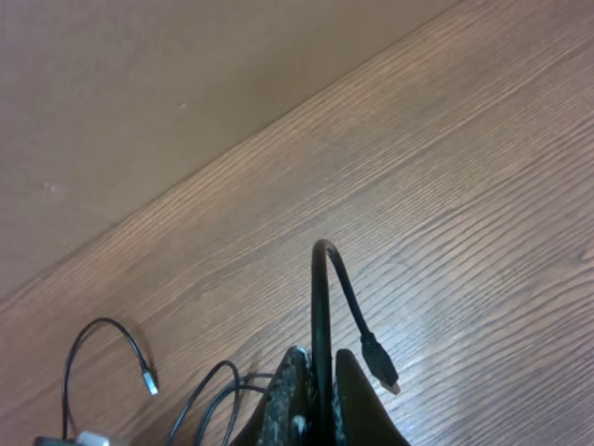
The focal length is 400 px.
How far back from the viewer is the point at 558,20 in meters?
0.501

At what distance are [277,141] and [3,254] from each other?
399 mm

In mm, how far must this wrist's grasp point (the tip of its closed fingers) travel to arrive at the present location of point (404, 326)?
368

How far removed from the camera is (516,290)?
0.410 m

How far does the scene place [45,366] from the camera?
1.881 ft

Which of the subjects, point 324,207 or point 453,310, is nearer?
point 453,310

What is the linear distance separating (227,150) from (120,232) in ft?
0.648

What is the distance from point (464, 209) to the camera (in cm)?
45.7

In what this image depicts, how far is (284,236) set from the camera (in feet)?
1.715

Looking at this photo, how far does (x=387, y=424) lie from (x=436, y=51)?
22.99 inches

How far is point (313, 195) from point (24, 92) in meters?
0.324

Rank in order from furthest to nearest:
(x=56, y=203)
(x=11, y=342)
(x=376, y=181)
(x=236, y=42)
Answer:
(x=11, y=342)
(x=56, y=203)
(x=376, y=181)
(x=236, y=42)

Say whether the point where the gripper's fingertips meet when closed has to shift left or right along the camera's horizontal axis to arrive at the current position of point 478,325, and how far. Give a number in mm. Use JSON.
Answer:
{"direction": "right", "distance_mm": 185}

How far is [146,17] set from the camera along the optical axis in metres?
0.402

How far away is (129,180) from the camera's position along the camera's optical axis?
562 mm

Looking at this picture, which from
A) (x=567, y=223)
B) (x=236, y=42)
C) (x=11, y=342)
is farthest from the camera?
(x=11, y=342)

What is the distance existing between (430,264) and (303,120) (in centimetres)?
27.1

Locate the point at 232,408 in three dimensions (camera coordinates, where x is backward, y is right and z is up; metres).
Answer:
(-0.469, -0.074, -0.213)

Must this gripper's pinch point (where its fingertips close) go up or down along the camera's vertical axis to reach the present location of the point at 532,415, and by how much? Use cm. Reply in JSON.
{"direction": "down", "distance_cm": 15.2}

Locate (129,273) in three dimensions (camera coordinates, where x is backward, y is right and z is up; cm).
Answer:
(-58.1, -23.2, -7.0)

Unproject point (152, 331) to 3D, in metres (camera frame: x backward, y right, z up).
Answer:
(-0.538, -0.186, -0.141)

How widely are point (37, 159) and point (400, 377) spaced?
470 mm

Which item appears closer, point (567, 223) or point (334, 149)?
point (567, 223)

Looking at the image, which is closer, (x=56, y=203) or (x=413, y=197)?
(x=413, y=197)

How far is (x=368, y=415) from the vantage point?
6.2cm

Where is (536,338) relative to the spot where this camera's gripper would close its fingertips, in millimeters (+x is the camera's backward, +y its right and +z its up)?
(-294, 237, -84)

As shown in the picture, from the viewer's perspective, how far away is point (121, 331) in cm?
55.2
